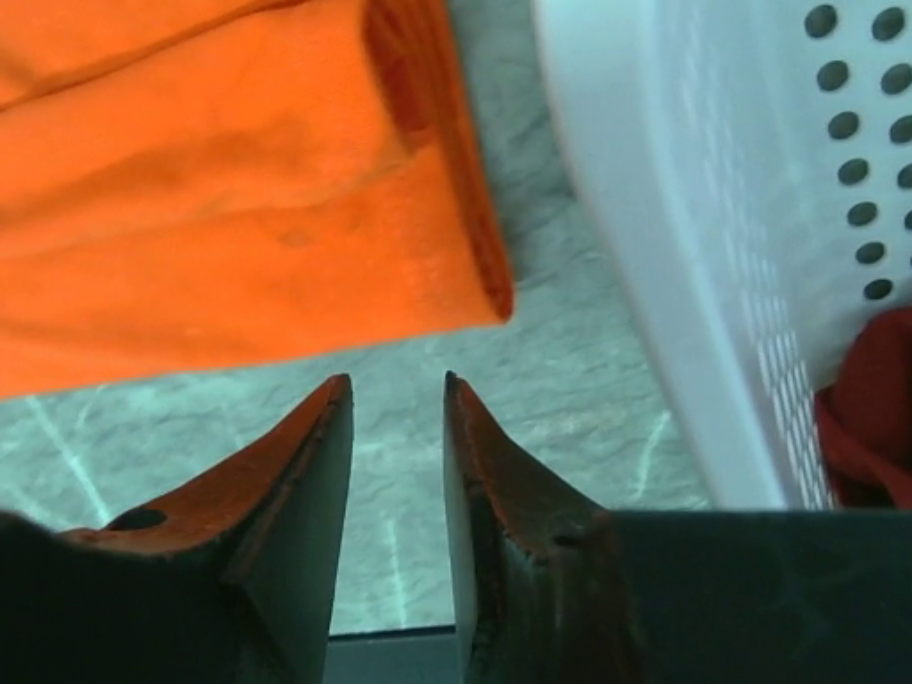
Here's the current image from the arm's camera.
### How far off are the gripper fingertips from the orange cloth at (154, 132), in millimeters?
about 85 mm

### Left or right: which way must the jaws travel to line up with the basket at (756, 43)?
right

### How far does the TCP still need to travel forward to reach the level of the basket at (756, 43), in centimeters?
about 4.9 cm

